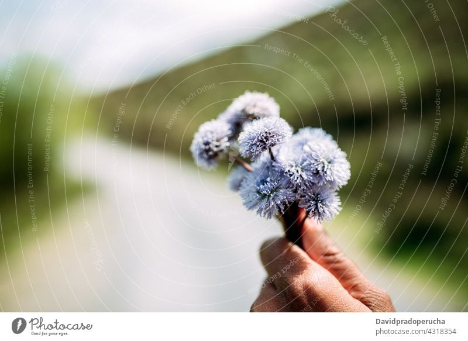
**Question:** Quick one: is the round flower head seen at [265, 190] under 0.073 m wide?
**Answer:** Yep.

